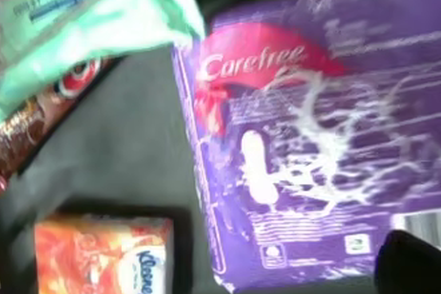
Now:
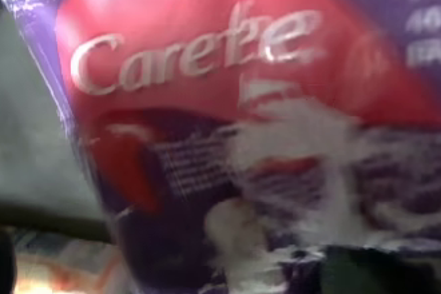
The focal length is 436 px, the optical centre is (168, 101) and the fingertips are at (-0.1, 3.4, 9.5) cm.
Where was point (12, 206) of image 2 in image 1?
[92, 200]
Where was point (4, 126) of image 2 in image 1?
[100, 144]
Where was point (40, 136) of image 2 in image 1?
[124, 149]
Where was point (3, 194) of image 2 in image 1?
[87, 192]
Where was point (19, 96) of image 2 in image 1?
[116, 124]
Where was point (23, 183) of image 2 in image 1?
[102, 183]
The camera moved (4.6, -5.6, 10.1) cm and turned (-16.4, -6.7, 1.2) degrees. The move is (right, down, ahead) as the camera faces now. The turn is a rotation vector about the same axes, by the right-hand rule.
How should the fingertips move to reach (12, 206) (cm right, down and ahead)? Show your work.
In image 1: (92, 200)
Lens distortion: small
Corrected for the turn = (92, 200) rotated by (16.4, 6.7, -1.2) degrees = (146, 74)
Shift in x = 146 - 12 = 134 px
Pixels from centre = 146 - 168 = -22 px
Depth = (focal length * move right - pixels from centre * move ahead) / shift = (436 * 4.6 - (-22) * 10.1) / 134 = (2005.6 - (-222.2)) / 134 = 2227.8 / 134 = 16.6 cm
Right of the camera = (x - centre x) * depth / focal length = (12 - 168) * 16.6 / 436 = -5.9 cm
Down from the camera = (y - centre y) * depth / focal length = (206 - 101) * 16.6 / 436 = 4.0 cm
Offset = (right, down, depth) - fingertips = (-5.9, 4.0, 16.6) - (-0.1, 3.4, 9.5) = (-5.8, 0.6, 7.1) cm
Would closing now pinch that exact spot? no
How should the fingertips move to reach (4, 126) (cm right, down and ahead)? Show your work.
In image 1: (100, 144)
Lens distortion: small
Corrected for the turn = (100, 144) rotated by (16.4, 6.7, -1.2) degrees = (151, 19)
Shift in x = 151 - 4 = 147 px
Pixels from centre = 151 - 168 = -17 px
Depth = (focal length * move right - pixels from centre * move ahead) / shift = (436 * 4.6 - (-17) * 10.1) / 147 = (2005.6 - (-171.7)) / 147 = 2177.3 / 147 = 14.8 cm
Right of the camera = (x - centre x) * depth / focal length = (4 - 168) * 14.8 / 436 = -5.6 cm
Down from the camera = (y - centre y) * depth / focal length = (126 - 101) * 14.8 / 436 = 0.8 cm
Offset = (right, down, depth) - fingertips = (-5.6, 0.8, 14.8) - (-0.1, 3.4, 9.5) = (-5.5, -2.6, 5.3) cm
Would closing now pinch that exact spot? no
